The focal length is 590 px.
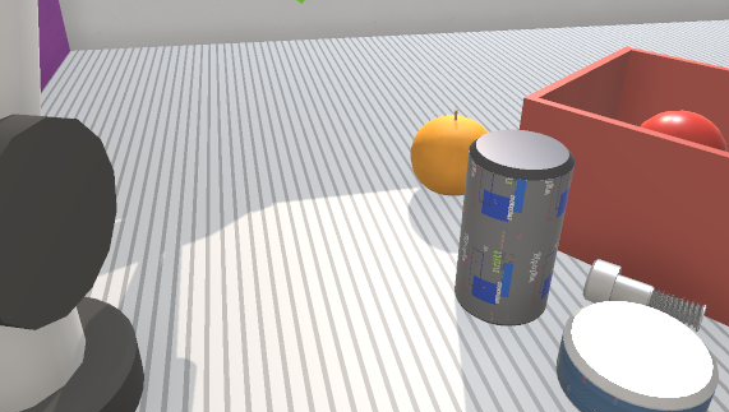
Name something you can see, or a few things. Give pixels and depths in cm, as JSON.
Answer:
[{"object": "bolt", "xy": [628, 290], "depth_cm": 41.1}, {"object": "can", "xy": [511, 225], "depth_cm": 36.6}]

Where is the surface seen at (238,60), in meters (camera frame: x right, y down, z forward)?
(-0.194, -0.224, 0.907)

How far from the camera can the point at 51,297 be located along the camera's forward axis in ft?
0.91

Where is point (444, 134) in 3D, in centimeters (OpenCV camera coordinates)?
(7.2, -6.4, 52.2)

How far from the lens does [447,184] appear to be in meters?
0.53

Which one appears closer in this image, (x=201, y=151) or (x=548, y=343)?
(x=548, y=343)

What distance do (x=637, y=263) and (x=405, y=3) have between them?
0.71m

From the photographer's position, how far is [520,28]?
108.6 centimetres

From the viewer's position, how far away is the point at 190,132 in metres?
0.68

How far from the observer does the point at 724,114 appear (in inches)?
21.06

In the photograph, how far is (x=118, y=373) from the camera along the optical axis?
0.33m

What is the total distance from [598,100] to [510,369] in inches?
11.64

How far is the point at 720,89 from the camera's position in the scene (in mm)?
529

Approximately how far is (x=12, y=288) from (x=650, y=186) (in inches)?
15.16

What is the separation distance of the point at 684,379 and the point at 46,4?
2.921ft

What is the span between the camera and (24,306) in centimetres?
26.1
